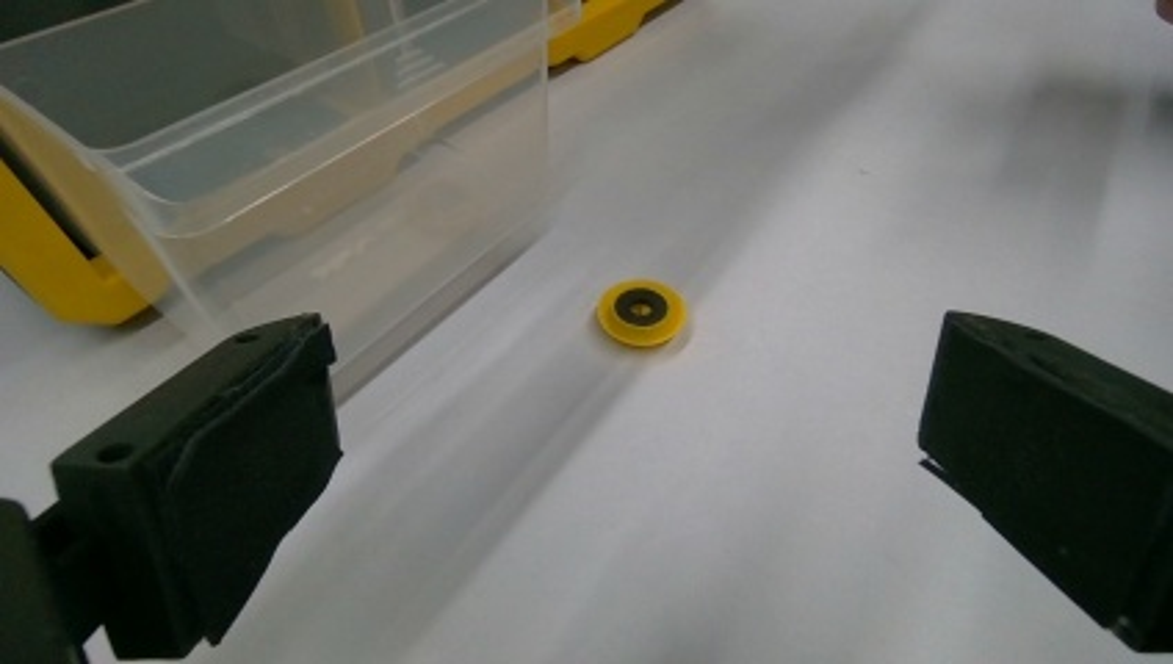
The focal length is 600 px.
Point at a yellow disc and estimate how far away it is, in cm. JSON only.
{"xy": [640, 311], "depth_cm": 20.5}
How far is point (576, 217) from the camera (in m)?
0.245
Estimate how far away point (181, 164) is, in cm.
9.8
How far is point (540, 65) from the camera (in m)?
0.175
